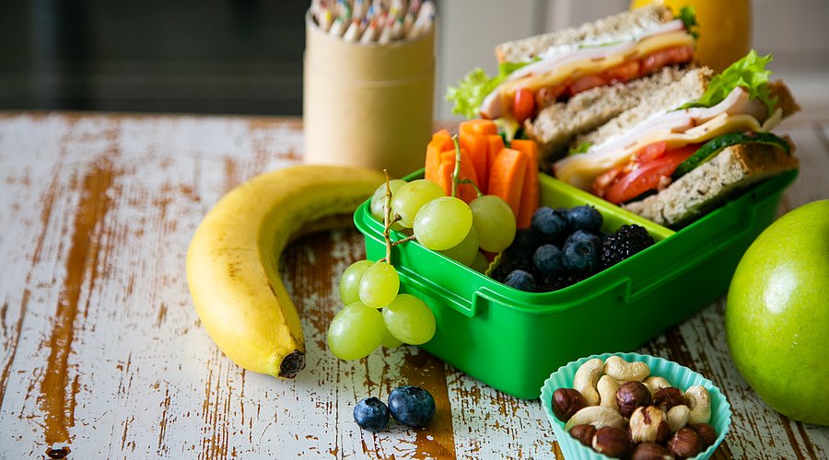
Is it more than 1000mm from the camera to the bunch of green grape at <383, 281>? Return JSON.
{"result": false}
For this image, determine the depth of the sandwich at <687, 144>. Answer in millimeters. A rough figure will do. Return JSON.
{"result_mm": 622}
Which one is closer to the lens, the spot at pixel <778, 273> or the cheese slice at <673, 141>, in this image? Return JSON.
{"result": "spot at pixel <778, 273>"}
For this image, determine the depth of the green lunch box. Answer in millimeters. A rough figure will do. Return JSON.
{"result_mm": 545}
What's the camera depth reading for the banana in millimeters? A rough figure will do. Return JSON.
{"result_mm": 597}
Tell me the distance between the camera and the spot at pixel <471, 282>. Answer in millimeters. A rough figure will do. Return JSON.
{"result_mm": 543}
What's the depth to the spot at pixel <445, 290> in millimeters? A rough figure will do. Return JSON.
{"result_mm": 556}
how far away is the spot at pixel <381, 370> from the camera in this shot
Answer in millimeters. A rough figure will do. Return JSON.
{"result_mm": 575}
